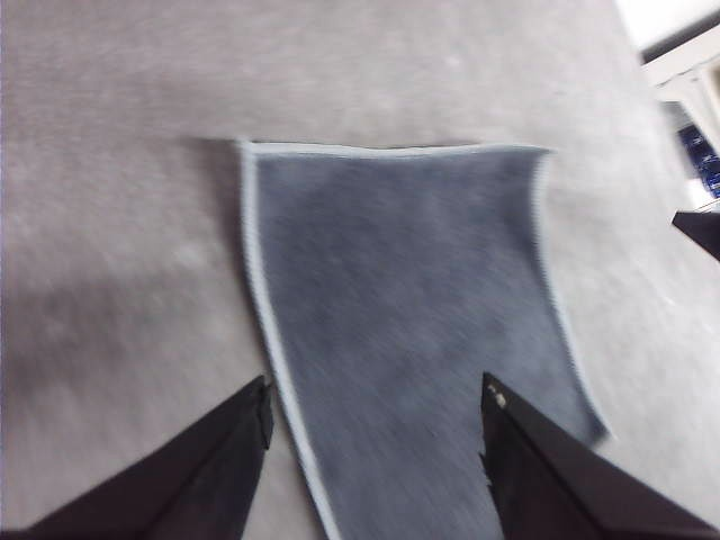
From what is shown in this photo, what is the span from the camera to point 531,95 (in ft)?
1.556

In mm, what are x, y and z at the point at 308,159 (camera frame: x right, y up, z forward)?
(-32, 54, 252)

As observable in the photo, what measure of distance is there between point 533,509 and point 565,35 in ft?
2.024

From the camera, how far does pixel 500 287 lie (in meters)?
0.341

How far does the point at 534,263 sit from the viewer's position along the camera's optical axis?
379 millimetres

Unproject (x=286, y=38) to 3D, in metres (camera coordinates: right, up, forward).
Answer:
(-0.048, 0.124, 0.277)

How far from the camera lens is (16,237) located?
0.542ft

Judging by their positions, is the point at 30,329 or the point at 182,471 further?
the point at 30,329

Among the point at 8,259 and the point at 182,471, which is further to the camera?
the point at 8,259

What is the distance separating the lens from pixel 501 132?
0.412 m

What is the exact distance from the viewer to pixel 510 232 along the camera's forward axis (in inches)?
14.38

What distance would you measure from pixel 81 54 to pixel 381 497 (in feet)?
0.712

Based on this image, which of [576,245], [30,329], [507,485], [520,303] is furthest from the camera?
[576,245]

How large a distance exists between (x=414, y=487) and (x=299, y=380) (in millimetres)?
74

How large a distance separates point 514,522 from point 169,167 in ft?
0.590

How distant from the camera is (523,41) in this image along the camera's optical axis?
1.635 ft

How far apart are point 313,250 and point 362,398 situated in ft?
0.241

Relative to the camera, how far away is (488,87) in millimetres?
420

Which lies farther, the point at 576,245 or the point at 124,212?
the point at 576,245

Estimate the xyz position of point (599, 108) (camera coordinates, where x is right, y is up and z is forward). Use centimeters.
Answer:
(26.0, 18.6, 59.5)

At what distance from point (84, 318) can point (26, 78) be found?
8.9 cm

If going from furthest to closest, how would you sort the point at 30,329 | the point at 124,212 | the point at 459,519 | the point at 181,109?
the point at 459,519, the point at 181,109, the point at 124,212, the point at 30,329

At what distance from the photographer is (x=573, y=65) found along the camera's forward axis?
576 mm
